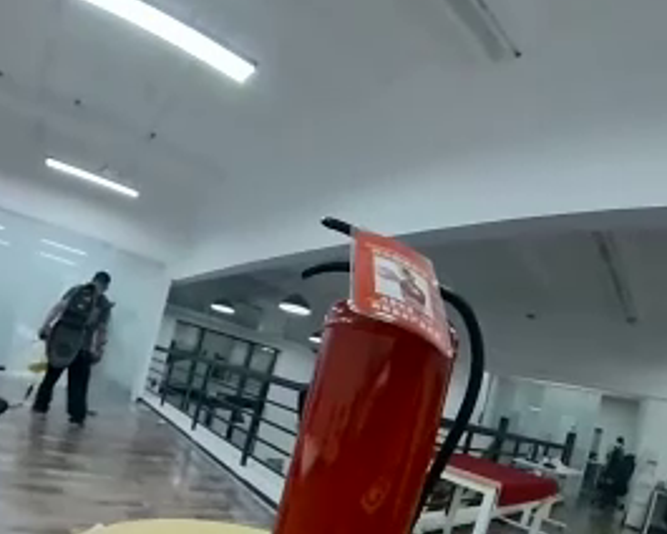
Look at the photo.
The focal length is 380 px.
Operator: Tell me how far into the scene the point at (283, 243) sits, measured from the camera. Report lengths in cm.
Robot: 381.7 cm
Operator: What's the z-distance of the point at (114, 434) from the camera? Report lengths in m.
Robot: 3.078 m
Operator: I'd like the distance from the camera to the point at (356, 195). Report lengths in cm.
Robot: 326.6 cm
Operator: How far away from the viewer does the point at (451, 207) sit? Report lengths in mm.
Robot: 2519 mm
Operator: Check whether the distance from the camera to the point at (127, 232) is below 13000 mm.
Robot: Yep
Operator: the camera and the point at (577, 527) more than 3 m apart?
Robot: Yep
